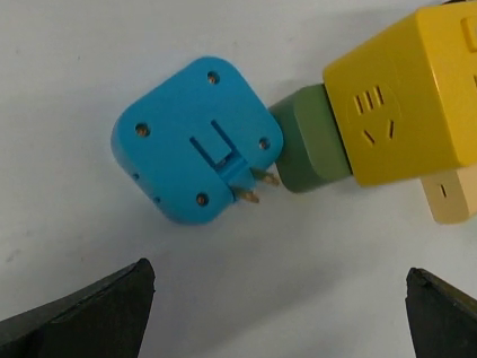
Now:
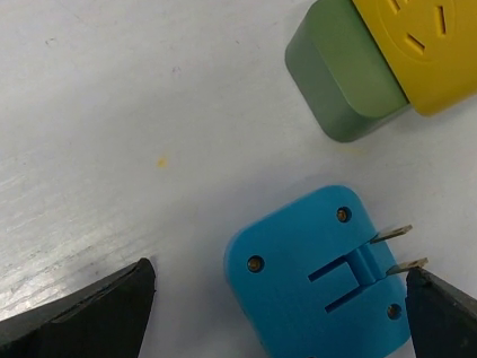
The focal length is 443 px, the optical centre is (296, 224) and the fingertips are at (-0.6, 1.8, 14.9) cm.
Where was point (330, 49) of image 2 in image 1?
[306, 124]
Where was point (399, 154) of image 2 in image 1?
[332, 209]
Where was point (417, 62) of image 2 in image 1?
[366, 150]
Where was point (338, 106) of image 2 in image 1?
[300, 165]
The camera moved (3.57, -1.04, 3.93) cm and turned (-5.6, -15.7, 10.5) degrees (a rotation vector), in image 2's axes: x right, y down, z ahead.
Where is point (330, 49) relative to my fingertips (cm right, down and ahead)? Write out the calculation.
Same point in image 1: (306, 124)
Lens distortion: small
With the camera's turn undone = (306, 124) rotated by (5.6, 15.7, -10.5) degrees = (408, 61)
Shift in x = 408 − 330 = 78 px
Pixels from centre = 408 − 296 = 112 px
Depth = (focal length × move right − pixels from centre × move ahead) ÷ shift = (443 × 3.57 − 112 × 3.93) ÷ 78 = (1581.51 − 440.16) ÷ 78 = 1141.35 ÷ 78 = 14.6 cm
Right of the camera = (x − centre x) × depth ÷ focal length = (330 − 296) × 14.6 ÷ 443 = 1.1 cm
Down from the camera = (y − centre y) × depth ÷ focal length = (49 − 224) × 14.6 ÷ 443 = -5.8 cm
From the fingertips = (right, down, depth) − fingertips = (1.1, -5.8, 14.6) − (-0.6, 1.8, 14.9) = (1.7, -7.6, -0.3) cm
Would closing now pinch that exact spot? no
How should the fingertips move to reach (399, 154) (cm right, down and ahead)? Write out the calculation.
Same point in image 1: (332, 209)
Lens distortion: small
With the camera's turn undone = (332, 209) rotated by (5.6, 15.7, -10.5) degrees = (453, 145)
Shift in x = 453 − 399 = 54 px
Pixels from centre = 453 − 296 = 157 px
Depth = (focal length × move right − pixels from centre × move ahead) ÷ shift = (443 × 3.57 − 157 × 3.93) ÷ 54 = (1581.51 − 617.01) ÷ 54 = 964.5 ÷ 54 = 17.9 cm
Right of the camera = (x − centre x) × depth ÷ focal length = (399 − 296) × 17.9 ÷ 443 = 4.2 cm
Down from the camera = (y − centre y) × depth ÷ focal length = (154 − 224) × 17.9 ÷ 443 = -2.8 cm
From the fingertips = (right, down, depth) − fingertips = (4.2, -2.8, 17.9) − (-0.6, 1.8, 14.9) = (4.8, -4.6, 3.0) cm
Would closing now pinch that exact spot? no
